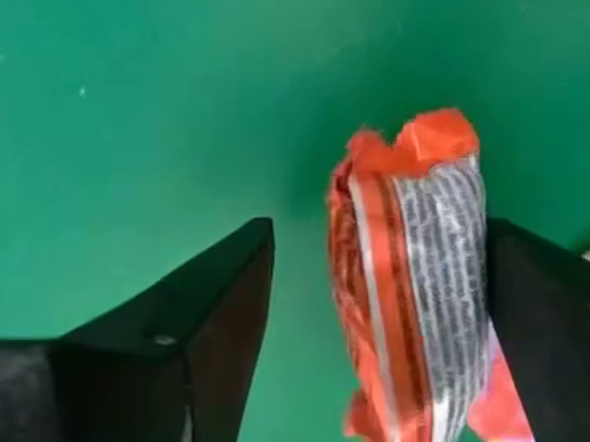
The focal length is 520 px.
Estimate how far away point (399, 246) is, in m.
0.097
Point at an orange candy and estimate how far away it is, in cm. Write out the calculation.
Location: (413, 268)
Opposite edges: (332, 282), (483, 273)
Size in pixels = sqrt((483 - 332)**2 + (282 - 273)**2) = 151 px
Physical size ~ 3.0 cm
Distance from the camera = focal length * physical size / size in pixels = 520 * 3.0 / 151 = 10.3 cm
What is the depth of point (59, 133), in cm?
12.5
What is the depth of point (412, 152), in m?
0.101
